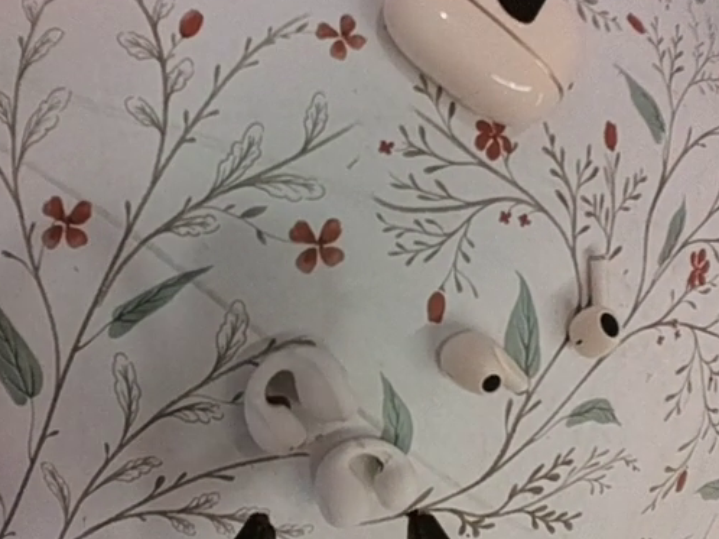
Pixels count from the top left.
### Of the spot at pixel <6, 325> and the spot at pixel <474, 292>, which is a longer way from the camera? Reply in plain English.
Of the spot at pixel <6, 325> and the spot at pixel <474, 292>, the more remote from the camera is the spot at pixel <474, 292>.

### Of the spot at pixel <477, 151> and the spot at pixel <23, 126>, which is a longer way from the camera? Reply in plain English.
Of the spot at pixel <477, 151> and the spot at pixel <23, 126>, the more remote from the camera is the spot at pixel <477, 151>.

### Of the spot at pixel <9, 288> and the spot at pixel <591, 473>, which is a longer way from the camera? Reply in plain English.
Of the spot at pixel <9, 288> and the spot at pixel <591, 473>, the more remote from the camera is the spot at pixel <591, 473>.

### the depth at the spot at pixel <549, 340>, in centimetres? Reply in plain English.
The camera depth at the spot at pixel <549, 340> is 14.1 cm.

